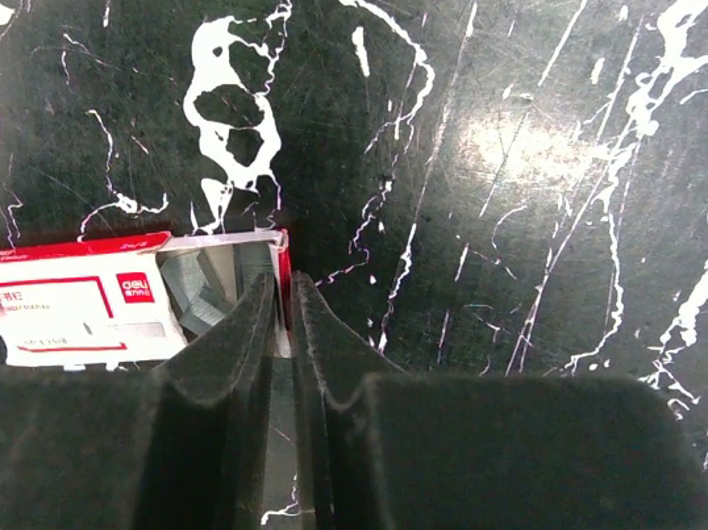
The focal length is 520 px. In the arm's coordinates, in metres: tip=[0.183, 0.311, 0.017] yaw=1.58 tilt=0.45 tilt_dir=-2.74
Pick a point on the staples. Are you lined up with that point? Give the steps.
Staples: pixel (202, 286)
Going straight down, the gripper lands at: (282, 288)
Offset right in the picture ~ -0.023 m
Offset up in the picture ~ 0.000 m
Picture right, in the arm's axes = (cos(yaw), sin(yaw)) = (cos(1.58), sin(1.58)) = (-0.009, 1.000)
Picture up, in the arm's axes = (-sin(yaw), cos(yaw)) = (-1.000, -0.009)
Move = offset right * picture right + offset up * picture up = -0.023 * (-0.009, 1.000) + 0.000 * (-1.000, -0.009) = (0.000, -0.023) m
Goal = tip + move = (0.183, 0.311) + (0.000, -0.023) = (0.183, 0.288) m
Distance to move = sqrt(0.000**2 + (-0.023)**2) = 0.023 m
Lined up (within 0.02 m)? 0.023 >= 0.02, so no
